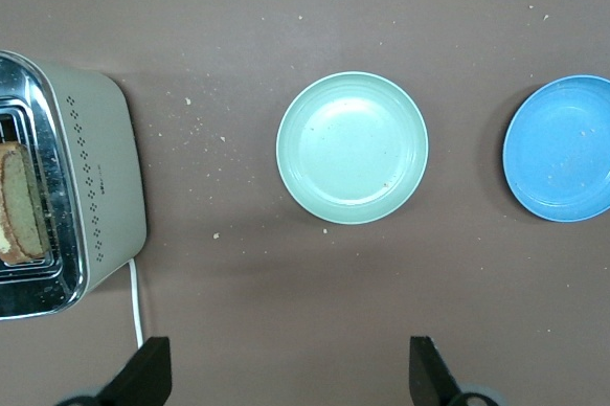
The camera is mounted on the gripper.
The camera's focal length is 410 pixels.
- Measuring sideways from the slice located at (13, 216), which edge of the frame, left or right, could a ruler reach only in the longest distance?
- right
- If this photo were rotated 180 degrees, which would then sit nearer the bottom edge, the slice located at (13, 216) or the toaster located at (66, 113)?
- the toaster
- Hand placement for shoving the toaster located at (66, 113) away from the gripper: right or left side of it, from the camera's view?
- right
